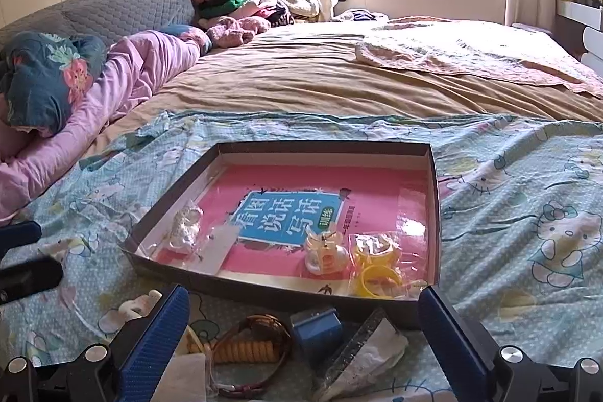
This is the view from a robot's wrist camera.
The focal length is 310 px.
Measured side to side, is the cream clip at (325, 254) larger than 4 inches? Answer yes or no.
No.
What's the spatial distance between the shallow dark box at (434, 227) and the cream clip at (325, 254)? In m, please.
0.103 metres.
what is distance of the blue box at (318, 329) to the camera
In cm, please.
19.6 centimetres.
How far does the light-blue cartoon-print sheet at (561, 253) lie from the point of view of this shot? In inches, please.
8.8 inches.
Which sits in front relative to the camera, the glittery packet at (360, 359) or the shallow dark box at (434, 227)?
The glittery packet.
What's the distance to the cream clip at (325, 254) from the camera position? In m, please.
0.265 metres.
